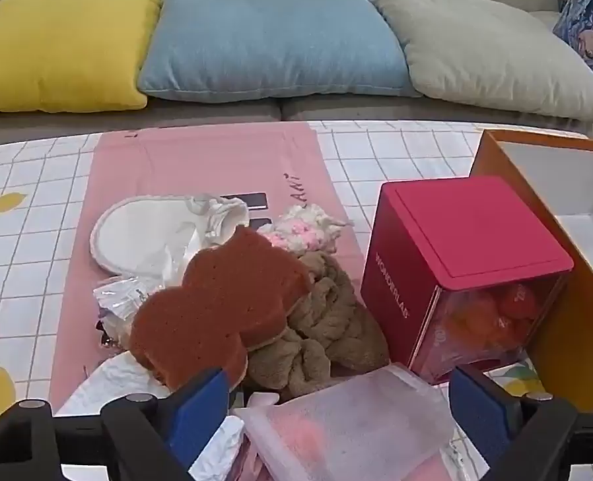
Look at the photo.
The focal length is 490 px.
**Estimate how far point 343,128 lies from point 72,276 in the physical scene. Reply in plain English.**
They're about 16.1 inches apart.

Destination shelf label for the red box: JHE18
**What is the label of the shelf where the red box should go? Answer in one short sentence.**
The red box should go to the shelf labeled JHE18.

**Depth difference? point 125,205 vs. the frosted pouch located at 347,437. Reply in plain English.**
Depth difference is 8.1 inches.

**If I'm looking through this camera, how far away is point 72,276? Reply in plain English.**
Roughly 17.2 inches.

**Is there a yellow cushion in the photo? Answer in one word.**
Yes

**what's the real distance the frosted pouch located at 347,437 to point 500,153
Reply in plain English.**
It's about 12.1 inches.

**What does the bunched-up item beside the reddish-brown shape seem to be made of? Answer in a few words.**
Soft, fluffy fabric

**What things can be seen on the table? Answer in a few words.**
Red box, brown sponge-like item, brown cloth, frosted pouch, white slipper-like item, pink sheet, orange-sided box

